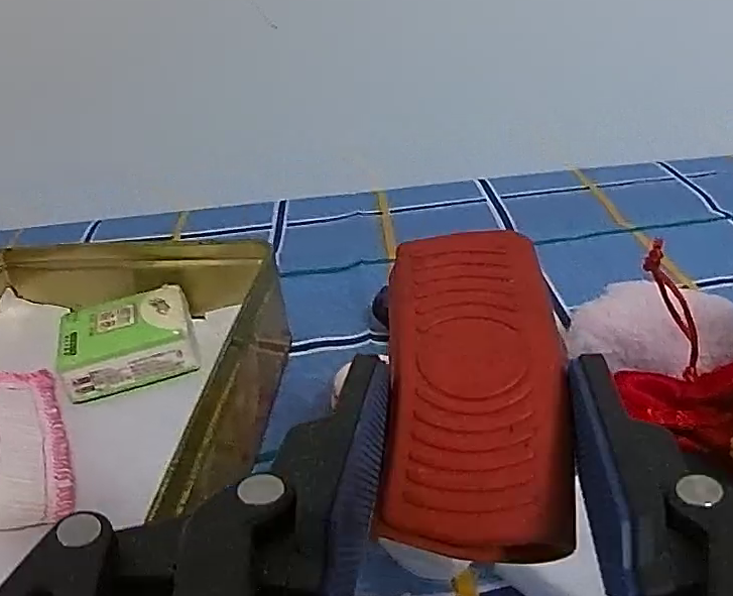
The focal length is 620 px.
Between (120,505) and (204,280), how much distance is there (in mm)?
133

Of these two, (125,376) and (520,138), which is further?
(520,138)

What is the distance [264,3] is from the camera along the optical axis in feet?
1.339

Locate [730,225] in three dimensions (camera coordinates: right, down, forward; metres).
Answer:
(0.249, -0.045, 0.374)

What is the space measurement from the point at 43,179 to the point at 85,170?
4.1cm

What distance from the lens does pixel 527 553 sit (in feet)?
0.328

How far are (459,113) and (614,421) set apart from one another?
0.396m

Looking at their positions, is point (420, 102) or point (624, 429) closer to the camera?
point (624, 429)

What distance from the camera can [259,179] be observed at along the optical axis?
47.5 cm

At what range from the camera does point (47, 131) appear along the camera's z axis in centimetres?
44.4

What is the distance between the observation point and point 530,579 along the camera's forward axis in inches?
6.46

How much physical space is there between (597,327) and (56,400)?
0.246 m

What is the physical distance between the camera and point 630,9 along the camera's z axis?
0.419 metres

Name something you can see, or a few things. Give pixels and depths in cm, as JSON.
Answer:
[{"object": "ribbed red-orange sleeve", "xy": [473, 429], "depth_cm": 11.0}, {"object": "gold tin", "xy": [239, 393], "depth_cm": 22.9}, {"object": "green tissue pack", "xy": [125, 341], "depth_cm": 26.9}]

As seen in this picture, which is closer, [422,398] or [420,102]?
[422,398]

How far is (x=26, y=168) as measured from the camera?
45.7 cm

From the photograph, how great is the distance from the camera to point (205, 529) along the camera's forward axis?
7.9 cm

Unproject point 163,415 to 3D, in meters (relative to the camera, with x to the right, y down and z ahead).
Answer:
(-0.089, 0.053, 0.260)
